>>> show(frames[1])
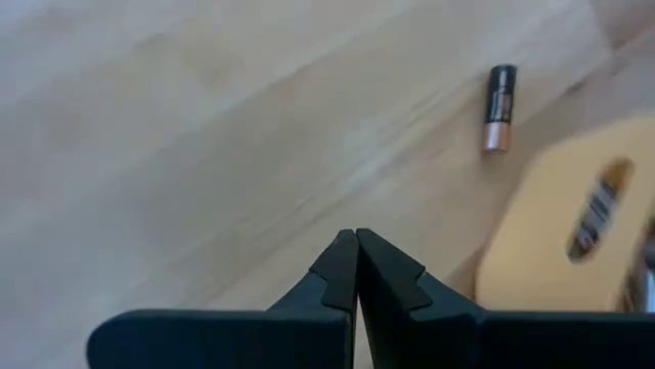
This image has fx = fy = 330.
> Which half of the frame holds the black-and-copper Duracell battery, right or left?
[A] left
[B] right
B
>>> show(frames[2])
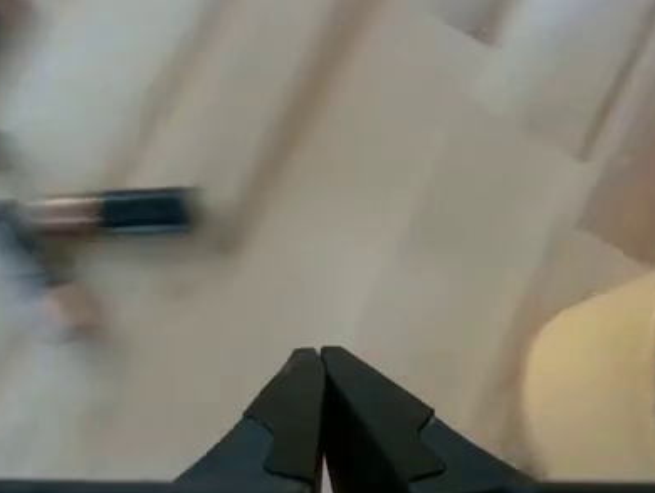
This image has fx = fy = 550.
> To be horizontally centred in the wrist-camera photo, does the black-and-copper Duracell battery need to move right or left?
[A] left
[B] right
B
